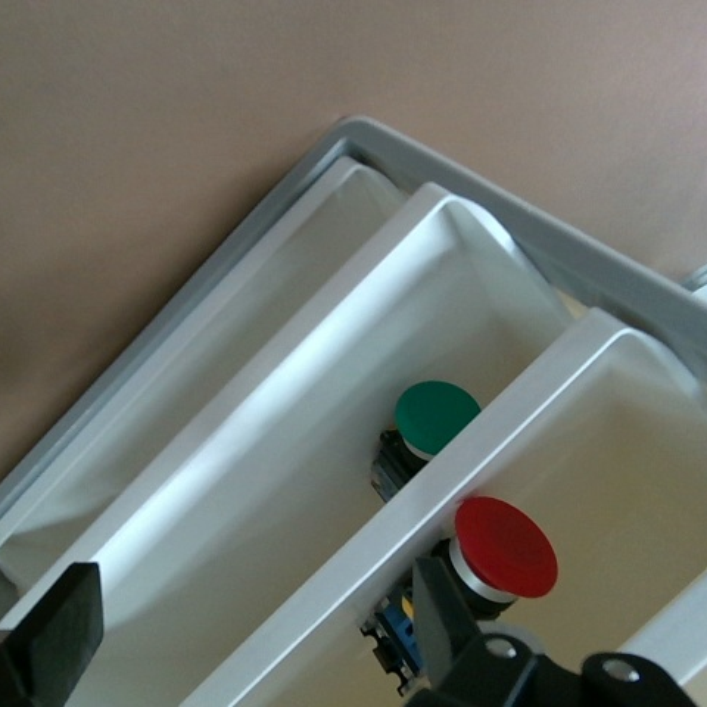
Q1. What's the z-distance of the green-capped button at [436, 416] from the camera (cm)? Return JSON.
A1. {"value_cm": 24.3}

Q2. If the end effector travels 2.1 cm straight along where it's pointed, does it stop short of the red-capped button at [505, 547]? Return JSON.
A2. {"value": true}

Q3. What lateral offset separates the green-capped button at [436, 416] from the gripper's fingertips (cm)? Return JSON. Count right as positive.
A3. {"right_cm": 7.0}

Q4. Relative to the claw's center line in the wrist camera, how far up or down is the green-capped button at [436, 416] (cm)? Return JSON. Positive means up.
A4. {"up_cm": 3.1}

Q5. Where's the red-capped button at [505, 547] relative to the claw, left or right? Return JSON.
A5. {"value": "right"}

